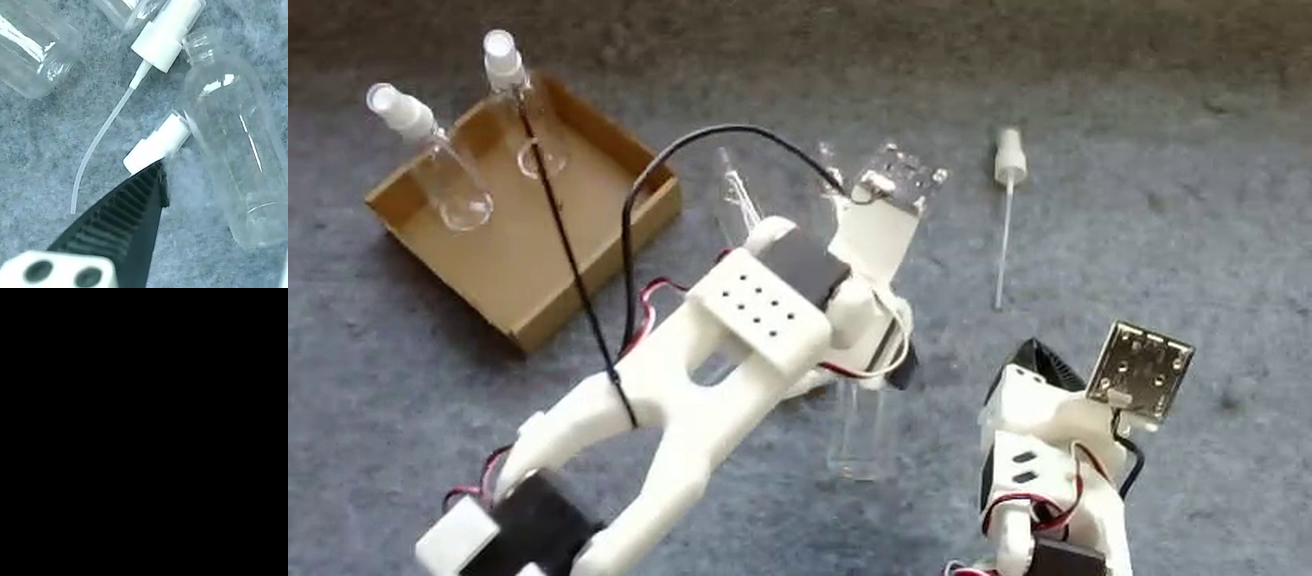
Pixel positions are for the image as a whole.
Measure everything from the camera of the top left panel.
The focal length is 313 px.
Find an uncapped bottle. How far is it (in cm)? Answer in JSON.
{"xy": [239, 135], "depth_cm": 17.9}
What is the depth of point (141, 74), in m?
0.18
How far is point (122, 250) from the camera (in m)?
0.09
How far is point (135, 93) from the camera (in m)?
0.18
